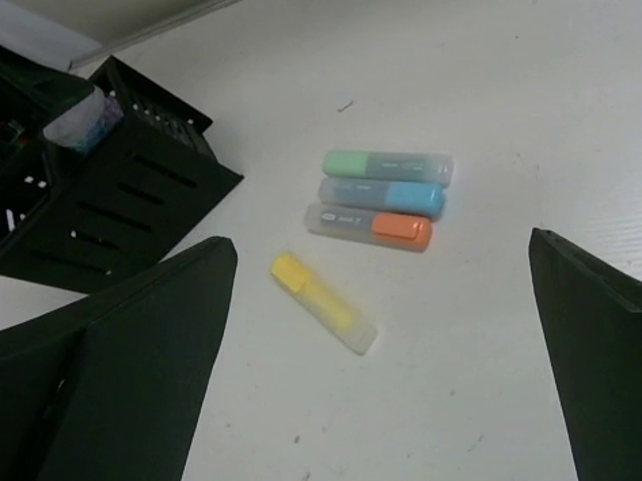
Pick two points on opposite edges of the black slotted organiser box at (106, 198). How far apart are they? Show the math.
Physical size: about 21.6 cm
Endpoints: (36, 282), (187, 103)
Size in pixels = sqrt((187 - 36)^2 + (282 - 103)^2) = 234 px
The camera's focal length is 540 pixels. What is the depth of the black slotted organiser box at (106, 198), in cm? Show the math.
Distance = focal length * physical size / size in pixels = 540 * 21.6 / 234 = 49.8 cm
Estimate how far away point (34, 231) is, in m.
0.445
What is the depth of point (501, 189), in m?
0.404
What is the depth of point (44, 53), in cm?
85.8
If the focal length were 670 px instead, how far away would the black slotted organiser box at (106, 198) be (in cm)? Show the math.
Distance = focal length * physical size / size in pixels = 670 * 21.6 / 234 = 61.8 cm
